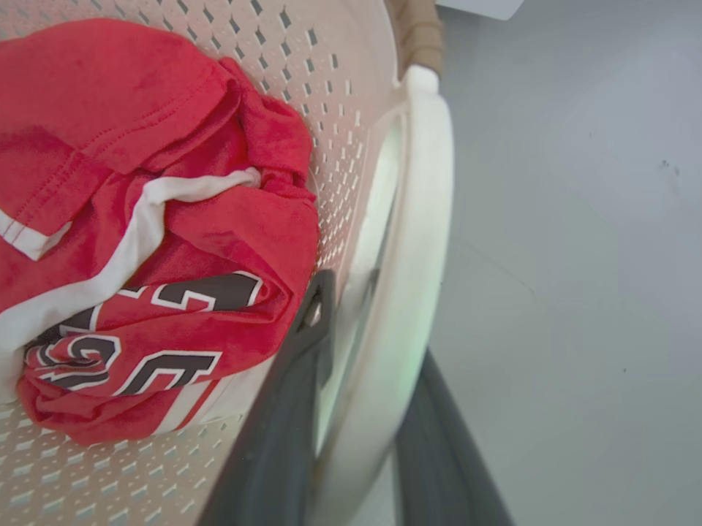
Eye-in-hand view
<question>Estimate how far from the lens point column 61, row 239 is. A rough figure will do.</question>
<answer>The depth is 0.17 m.</answer>
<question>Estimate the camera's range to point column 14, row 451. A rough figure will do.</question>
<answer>I'd estimate 0.16 m.</answer>
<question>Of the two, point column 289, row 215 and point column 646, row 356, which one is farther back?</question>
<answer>It would be point column 646, row 356.</answer>
